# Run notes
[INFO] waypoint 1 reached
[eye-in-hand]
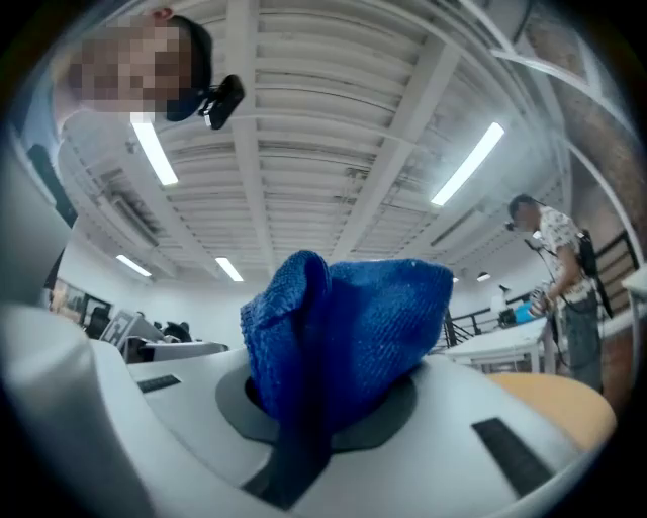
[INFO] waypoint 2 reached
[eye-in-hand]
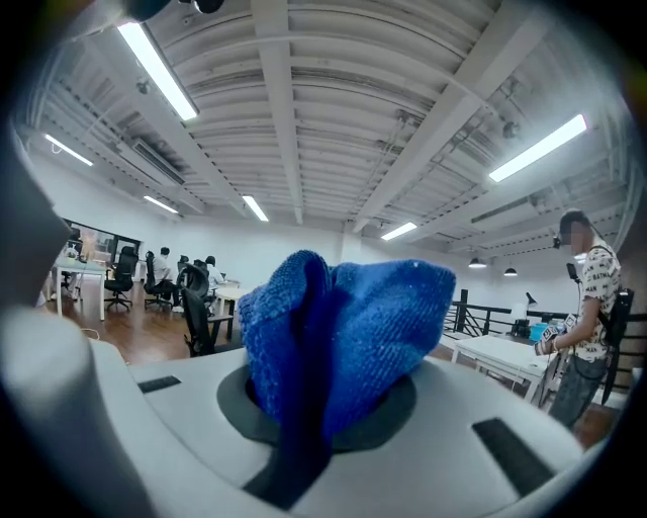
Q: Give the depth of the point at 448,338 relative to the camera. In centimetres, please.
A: About 252 centimetres.
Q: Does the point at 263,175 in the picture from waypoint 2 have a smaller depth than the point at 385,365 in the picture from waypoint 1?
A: Nope.
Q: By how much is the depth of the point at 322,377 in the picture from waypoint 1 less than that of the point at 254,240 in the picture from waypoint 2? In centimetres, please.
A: 359 centimetres.
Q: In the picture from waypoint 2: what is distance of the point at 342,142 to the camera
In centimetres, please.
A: About 166 centimetres.
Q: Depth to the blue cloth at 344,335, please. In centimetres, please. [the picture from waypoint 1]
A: About 9 centimetres.
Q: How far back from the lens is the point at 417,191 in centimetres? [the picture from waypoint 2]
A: About 230 centimetres.
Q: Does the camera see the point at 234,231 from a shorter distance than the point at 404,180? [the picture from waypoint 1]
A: Nope.
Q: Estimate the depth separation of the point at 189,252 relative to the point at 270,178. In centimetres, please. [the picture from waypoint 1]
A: About 77 centimetres.
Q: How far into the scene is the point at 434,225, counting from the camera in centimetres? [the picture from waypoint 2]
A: About 297 centimetres.
